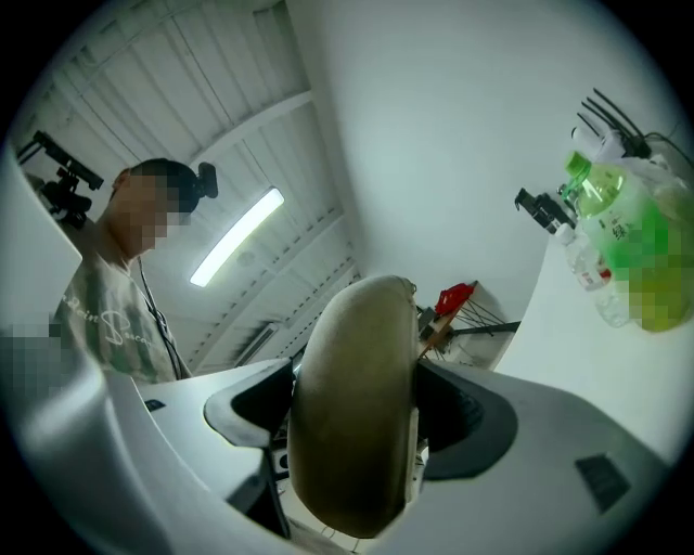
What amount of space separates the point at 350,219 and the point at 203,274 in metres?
2.177

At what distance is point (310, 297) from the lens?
411.7 cm

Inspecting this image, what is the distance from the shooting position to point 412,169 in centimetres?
104.3

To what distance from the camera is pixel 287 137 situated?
49.64 inches

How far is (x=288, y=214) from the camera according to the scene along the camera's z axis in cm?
199.6

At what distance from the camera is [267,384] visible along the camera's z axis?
0.236 ft

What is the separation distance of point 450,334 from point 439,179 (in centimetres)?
272.2

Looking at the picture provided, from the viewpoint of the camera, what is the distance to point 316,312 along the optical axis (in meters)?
4.756

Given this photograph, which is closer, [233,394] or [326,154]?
[233,394]

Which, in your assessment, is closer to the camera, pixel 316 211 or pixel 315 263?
pixel 316 211

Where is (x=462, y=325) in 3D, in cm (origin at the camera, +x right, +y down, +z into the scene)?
(181.0, 72.4, 227.9)

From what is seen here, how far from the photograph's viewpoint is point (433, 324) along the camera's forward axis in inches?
63.28

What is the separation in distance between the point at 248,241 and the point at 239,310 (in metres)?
1.223

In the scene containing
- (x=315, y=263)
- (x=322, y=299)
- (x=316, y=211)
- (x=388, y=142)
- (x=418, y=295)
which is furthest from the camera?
(x=322, y=299)

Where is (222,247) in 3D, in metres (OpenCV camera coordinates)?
(-1.139, -0.297, 1.238)

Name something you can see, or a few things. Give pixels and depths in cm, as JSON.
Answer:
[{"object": "case", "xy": [359, 411], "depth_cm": 7.3}]

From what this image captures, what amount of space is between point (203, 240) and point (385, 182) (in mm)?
1942

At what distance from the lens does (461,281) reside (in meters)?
1.569
